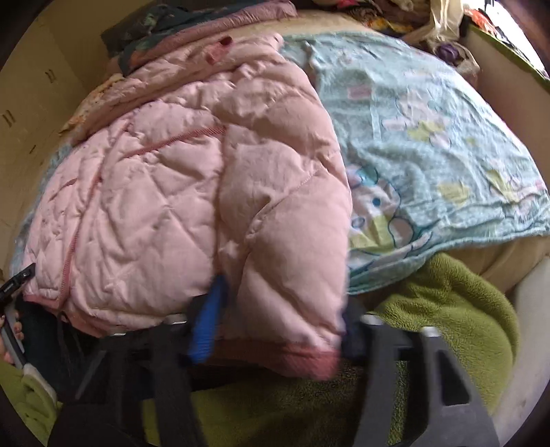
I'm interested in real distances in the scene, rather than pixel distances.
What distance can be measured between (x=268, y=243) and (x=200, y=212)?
57mm

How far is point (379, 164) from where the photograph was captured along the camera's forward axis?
0.155 m

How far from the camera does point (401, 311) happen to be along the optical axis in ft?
0.322

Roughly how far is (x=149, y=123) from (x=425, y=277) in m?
0.319

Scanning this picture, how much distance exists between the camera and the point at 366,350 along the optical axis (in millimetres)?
60

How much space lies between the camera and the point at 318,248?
0.093 metres

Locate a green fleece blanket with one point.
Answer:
(447, 309)

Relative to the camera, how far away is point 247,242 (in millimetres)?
110

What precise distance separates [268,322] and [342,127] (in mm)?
187

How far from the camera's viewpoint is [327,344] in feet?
0.241

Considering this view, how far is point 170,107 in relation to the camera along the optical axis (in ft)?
0.734

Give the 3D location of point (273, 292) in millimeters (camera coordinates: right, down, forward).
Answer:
(0, 29, 89)

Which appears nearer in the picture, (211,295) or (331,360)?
(331,360)

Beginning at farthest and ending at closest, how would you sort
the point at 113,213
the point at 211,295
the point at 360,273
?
the point at 113,213
the point at 360,273
the point at 211,295

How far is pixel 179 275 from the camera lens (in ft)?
0.376

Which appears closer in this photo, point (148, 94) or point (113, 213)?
point (113, 213)

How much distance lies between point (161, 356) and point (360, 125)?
0.757ft

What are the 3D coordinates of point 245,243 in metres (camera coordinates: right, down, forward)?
(-0.014, 0.009, 0.110)
